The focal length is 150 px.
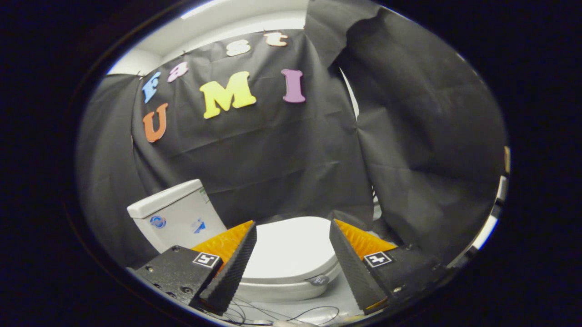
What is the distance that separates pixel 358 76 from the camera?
0.701 metres

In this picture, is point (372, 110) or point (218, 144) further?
point (218, 144)

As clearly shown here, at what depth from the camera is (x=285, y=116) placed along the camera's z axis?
3.329 feet

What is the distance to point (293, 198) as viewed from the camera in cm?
116.2

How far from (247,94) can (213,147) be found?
1.687ft

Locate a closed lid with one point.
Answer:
[291, 250]

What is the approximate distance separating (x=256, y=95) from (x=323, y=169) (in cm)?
82.7

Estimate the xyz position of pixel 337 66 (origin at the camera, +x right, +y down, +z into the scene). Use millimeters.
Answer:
(336, -907, 869)

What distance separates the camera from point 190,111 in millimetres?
846

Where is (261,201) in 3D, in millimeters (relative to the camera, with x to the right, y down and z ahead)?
(-272, 328, 1122)

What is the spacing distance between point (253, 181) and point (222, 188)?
26.2 cm

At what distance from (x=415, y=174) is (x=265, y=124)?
1.012m

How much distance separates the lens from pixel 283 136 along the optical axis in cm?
104.6

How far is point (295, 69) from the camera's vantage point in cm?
92.7

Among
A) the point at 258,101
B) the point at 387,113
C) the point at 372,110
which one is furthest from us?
the point at 258,101

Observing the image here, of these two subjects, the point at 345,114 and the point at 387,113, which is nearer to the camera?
the point at 387,113

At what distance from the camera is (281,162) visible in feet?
3.575

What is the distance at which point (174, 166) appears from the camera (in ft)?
2.984

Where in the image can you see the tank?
(175, 213)
